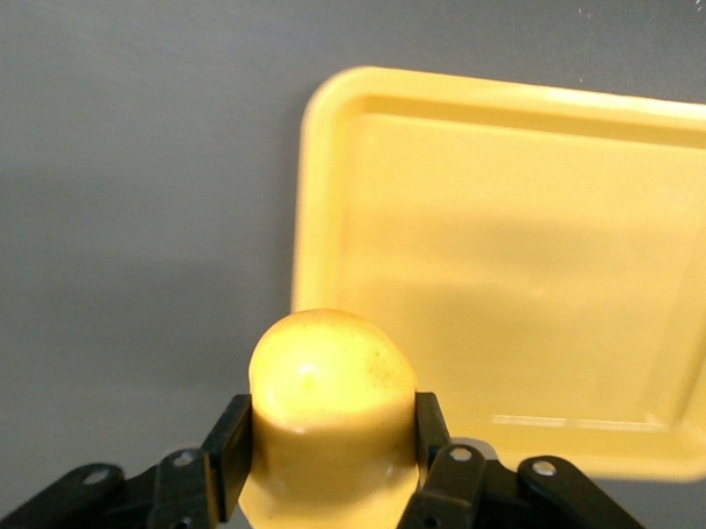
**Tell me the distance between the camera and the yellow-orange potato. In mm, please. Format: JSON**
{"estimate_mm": 138}

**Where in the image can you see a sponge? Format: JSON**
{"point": null}

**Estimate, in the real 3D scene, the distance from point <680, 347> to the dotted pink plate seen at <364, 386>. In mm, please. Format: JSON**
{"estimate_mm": null}

